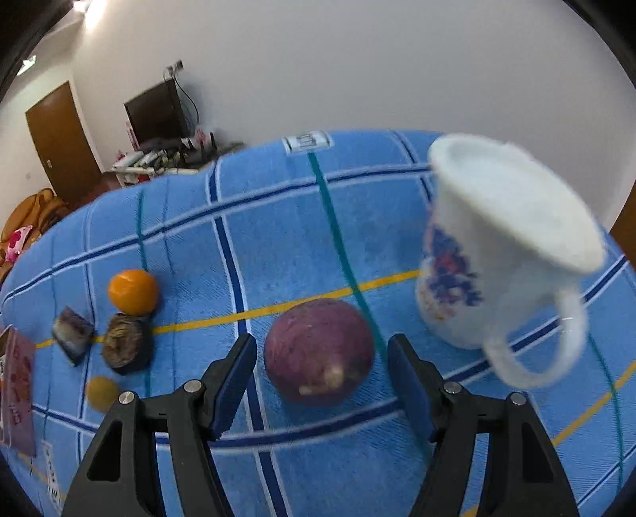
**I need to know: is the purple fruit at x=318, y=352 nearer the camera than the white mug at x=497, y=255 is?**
No.

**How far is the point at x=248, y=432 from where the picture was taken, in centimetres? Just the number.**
10.6

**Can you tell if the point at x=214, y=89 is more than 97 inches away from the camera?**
No.

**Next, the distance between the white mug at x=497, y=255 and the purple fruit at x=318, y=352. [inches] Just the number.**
2.9

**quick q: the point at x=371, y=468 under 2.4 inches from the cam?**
No.

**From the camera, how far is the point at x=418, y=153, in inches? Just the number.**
6.9

